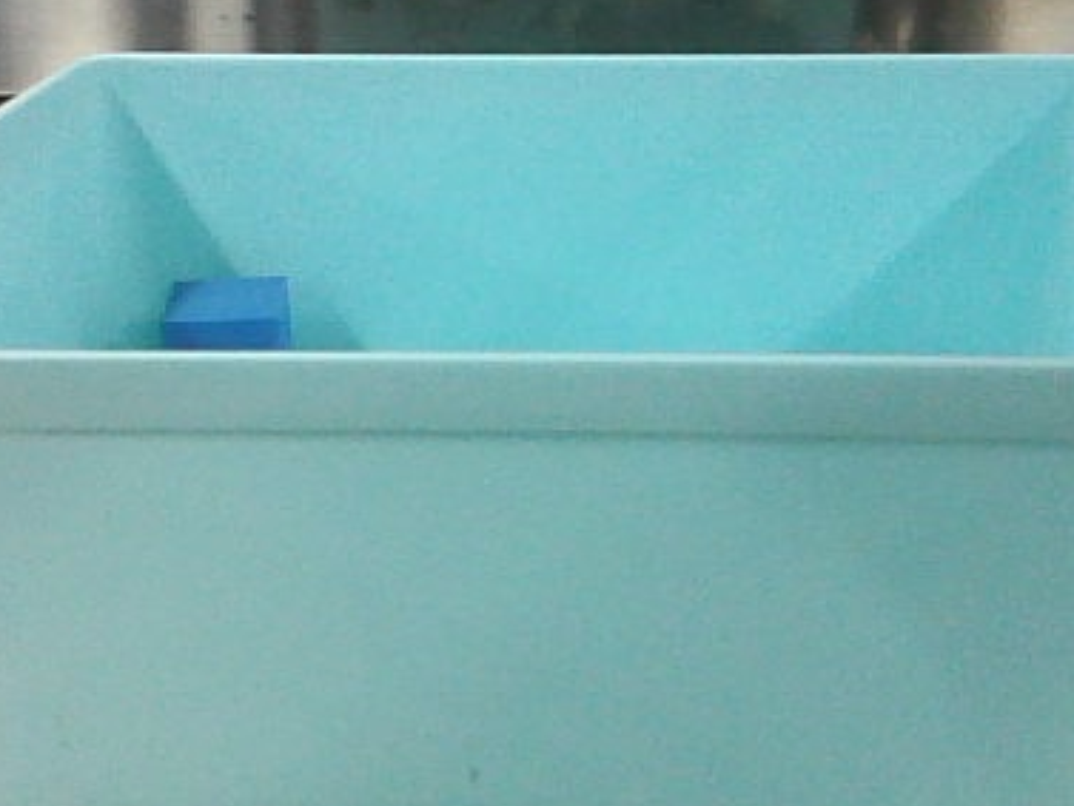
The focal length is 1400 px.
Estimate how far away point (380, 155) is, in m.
0.446
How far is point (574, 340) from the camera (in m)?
0.464
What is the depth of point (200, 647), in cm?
24.9
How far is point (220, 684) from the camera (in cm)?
25.2
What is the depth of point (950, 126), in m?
0.437
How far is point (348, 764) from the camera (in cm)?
25.8
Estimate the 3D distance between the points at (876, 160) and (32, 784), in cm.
30.5
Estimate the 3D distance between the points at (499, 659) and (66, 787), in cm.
8.7
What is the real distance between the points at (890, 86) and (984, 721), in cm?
24.2
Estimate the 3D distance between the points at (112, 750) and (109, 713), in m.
0.009
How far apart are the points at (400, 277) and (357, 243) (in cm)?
1.8
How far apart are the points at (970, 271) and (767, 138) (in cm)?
8.0
